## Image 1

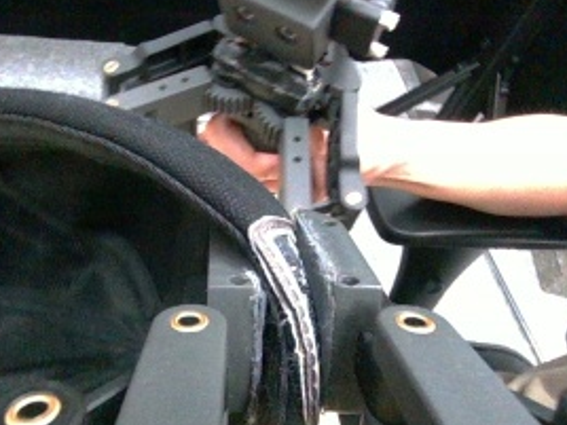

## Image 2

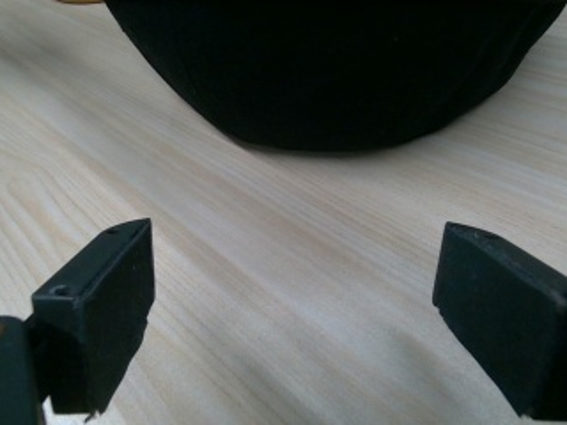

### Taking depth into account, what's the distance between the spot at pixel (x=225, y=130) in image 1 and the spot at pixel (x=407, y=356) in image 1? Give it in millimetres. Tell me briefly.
Just about 184 millimeters.

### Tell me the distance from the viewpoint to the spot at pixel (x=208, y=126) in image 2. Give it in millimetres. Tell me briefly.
The camera is 190 millimeters from the spot at pixel (x=208, y=126) in image 2.

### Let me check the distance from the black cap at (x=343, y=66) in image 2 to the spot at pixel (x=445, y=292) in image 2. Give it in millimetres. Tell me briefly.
Straight line: 79 millimeters.

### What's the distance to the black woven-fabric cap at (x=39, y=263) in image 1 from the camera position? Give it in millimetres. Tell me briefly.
The black woven-fabric cap at (x=39, y=263) in image 1 sits about 158 millimeters away.

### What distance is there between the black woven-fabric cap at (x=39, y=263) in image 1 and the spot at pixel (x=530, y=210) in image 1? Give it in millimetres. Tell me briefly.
approx 384 millimeters

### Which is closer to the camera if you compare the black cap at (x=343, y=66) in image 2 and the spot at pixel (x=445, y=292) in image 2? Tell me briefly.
The closer one is the spot at pixel (x=445, y=292) in image 2.

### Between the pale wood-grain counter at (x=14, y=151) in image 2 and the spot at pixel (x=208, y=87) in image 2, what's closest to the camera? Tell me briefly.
The spot at pixel (x=208, y=87) in image 2 is closer.

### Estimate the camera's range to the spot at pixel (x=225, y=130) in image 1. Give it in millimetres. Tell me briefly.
It's about 232 millimeters away.

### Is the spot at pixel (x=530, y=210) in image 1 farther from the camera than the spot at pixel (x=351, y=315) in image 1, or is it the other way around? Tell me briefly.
Probably the spot at pixel (x=530, y=210) in image 1.

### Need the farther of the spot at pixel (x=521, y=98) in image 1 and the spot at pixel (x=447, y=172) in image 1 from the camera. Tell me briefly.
The spot at pixel (x=521, y=98) in image 1 is the more distant one.

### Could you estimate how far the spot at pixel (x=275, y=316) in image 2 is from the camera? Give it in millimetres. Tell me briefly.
127 millimeters from the camera.

